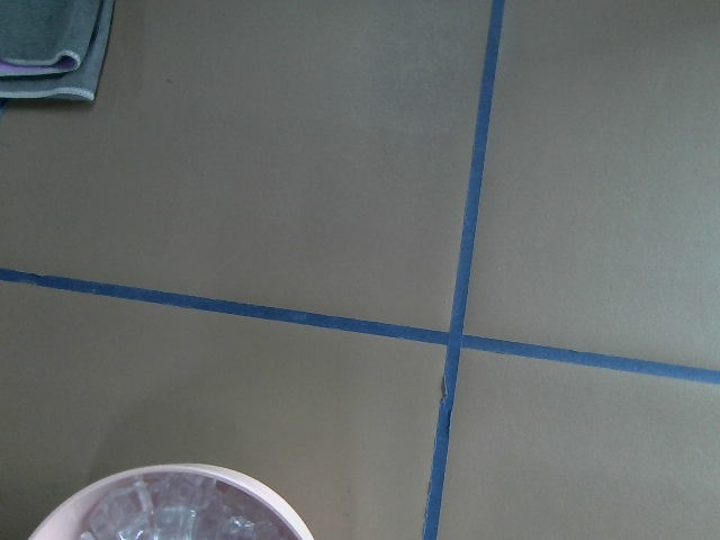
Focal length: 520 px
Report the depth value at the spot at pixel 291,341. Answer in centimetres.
40.6
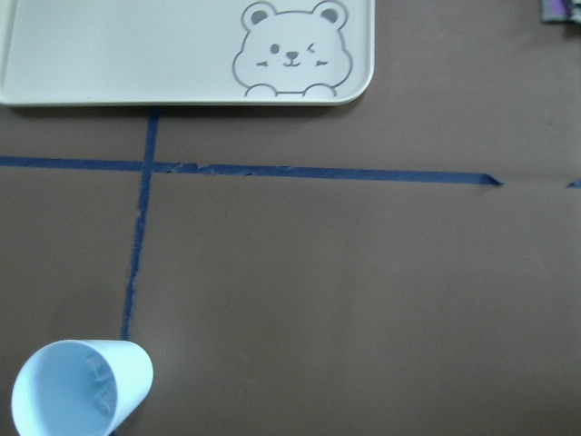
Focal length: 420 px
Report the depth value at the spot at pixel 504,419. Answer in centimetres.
33.6
